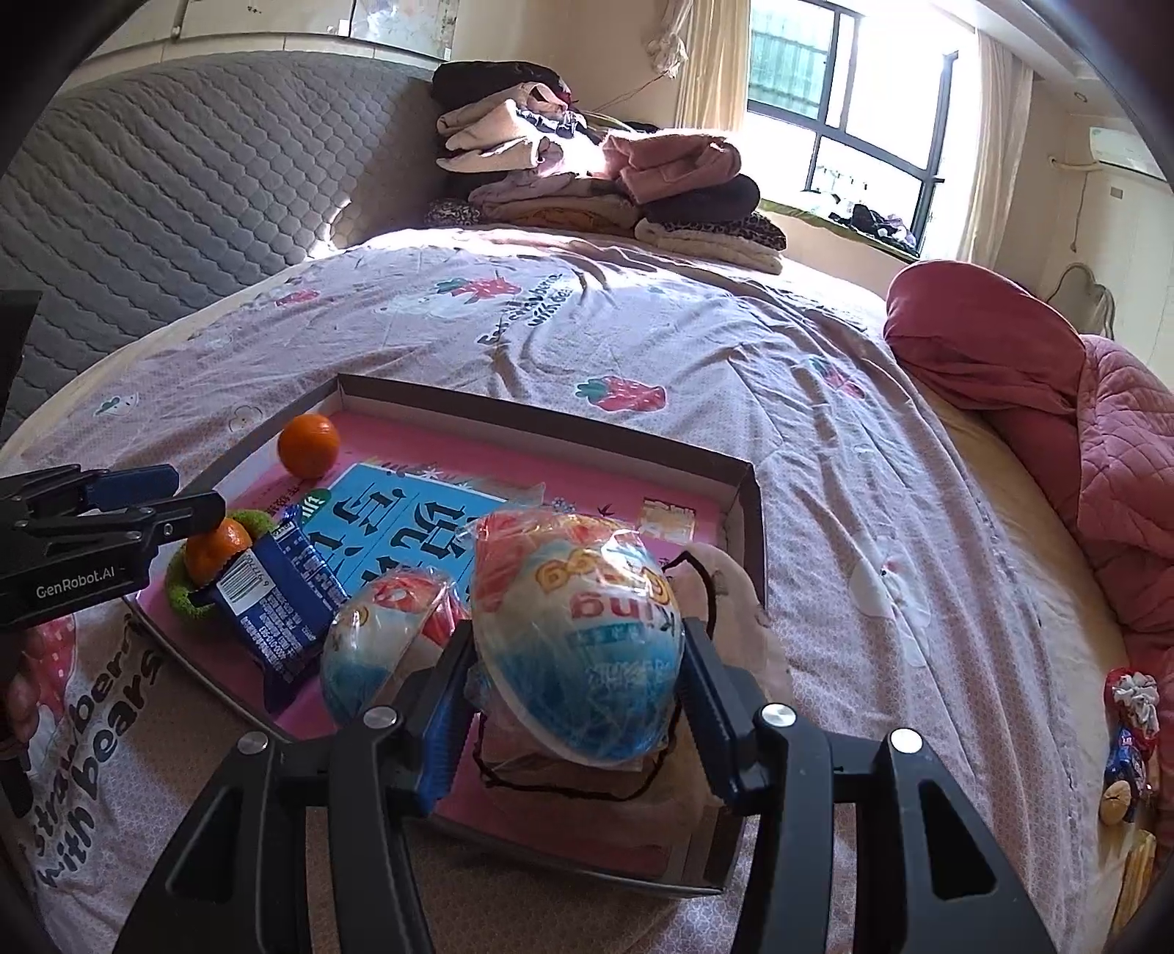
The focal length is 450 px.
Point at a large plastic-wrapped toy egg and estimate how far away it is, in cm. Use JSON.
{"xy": [577, 617], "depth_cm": 9.0}
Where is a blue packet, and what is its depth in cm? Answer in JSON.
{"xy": [279, 591], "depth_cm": 14.4}
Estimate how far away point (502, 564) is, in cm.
10.4
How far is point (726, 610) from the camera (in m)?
0.13
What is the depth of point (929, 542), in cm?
26.1
